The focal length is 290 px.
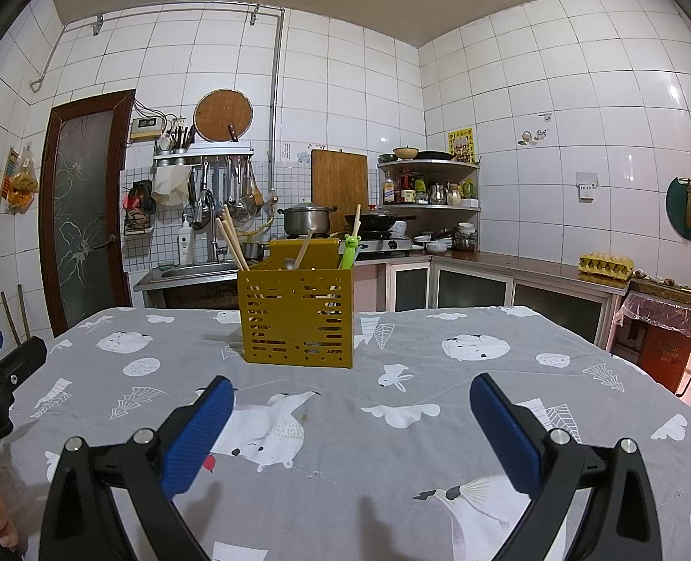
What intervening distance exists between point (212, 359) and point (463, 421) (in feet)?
1.117

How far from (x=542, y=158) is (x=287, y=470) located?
201.3cm

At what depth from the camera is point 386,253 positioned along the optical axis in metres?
1.589

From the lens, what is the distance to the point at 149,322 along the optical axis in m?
0.503

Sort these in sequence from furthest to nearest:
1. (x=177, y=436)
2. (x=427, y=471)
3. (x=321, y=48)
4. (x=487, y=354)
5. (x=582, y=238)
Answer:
(x=321, y=48) > (x=582, y=238) > (x=487, y=354) > (x=427, y=471) > (x=177, y=436)

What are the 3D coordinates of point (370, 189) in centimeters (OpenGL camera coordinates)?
(17.9, 67.2, -205.3)

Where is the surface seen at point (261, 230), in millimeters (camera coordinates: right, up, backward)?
(-508, 304, -1681)

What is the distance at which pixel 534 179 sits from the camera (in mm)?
1490

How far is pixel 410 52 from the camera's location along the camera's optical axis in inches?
80.79

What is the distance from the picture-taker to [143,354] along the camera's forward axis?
37.0 cm

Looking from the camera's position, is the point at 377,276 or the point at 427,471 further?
the point at 377,276

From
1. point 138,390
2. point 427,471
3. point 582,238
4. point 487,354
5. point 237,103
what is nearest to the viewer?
point 427,471

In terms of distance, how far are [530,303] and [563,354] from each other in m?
0.957

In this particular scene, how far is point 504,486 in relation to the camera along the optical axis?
152 millimetres

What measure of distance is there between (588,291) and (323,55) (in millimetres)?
2236

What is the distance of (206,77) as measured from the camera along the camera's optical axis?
1.339 m

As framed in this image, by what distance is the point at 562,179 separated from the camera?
1317mm

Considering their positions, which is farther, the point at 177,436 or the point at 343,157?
the point at 343,157

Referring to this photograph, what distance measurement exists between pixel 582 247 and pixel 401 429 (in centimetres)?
173.0

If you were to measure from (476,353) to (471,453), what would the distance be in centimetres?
21.0

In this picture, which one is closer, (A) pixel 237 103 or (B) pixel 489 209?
(A) pixel 237 103

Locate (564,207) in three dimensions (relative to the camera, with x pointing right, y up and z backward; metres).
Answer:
(1.323, 0.462, -1.345)

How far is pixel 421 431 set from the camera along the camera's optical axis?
0.235 m
